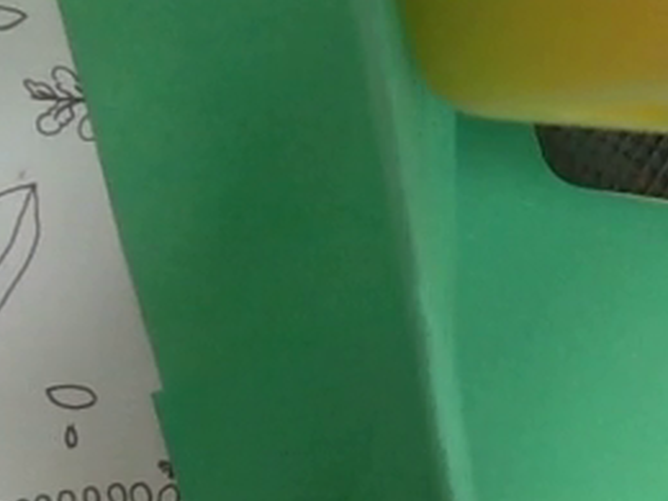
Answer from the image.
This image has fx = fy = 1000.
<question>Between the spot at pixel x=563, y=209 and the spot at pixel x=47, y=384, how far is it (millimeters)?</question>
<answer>Measured in 3D, the distance from the spot at pixel x=47, y=384 to the spot at pixel x=563, y=209 is 61 millimeters.</answer>
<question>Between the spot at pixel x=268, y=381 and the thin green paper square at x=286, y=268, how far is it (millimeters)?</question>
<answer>Measured in 3D, the distance from the thin green paper square at x=286, y=268 to the spot at pixel x=268, y=381 is 12 millimeters.</answer>
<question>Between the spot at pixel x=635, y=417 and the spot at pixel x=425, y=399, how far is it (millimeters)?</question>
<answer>Measured in 3D, the distance from the spot at pixel x=425, y=399 to the spot at pixel x=635, y=417 is 31 millimeters.</answer>
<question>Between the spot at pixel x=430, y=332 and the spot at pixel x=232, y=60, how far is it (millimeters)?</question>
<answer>Measured in 3D, the distance from the spot at pixel x=232, y=60 to the spot at pixel x=430, y=332 is 35 millimeters.</answer>
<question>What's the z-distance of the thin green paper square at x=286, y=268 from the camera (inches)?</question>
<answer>The thin green paper square at x=286, y=268 has a depth from the camera of 4.1 inches.</answer>
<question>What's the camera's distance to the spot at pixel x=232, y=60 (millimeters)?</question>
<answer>The spot at pixel x=232, y=60 is at a depth of 109 millimeters.</answer>
